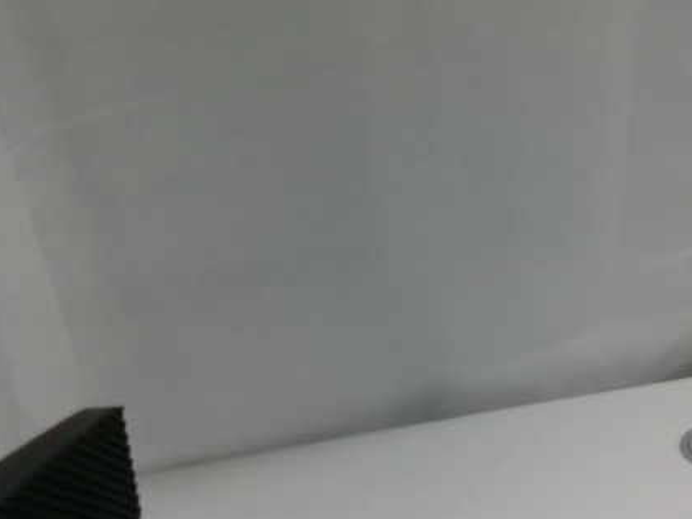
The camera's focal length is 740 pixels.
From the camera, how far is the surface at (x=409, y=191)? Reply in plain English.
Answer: In this image, the depth of the surface at (x=409, y=191) is roughly 58.0 centimeters.
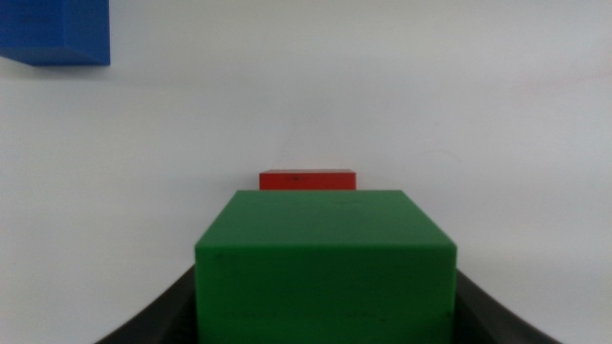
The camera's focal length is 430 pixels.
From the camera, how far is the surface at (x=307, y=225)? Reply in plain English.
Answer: In this image, the depth of the surface at (x=307, y=225) is roughly 10.0 centimeters.
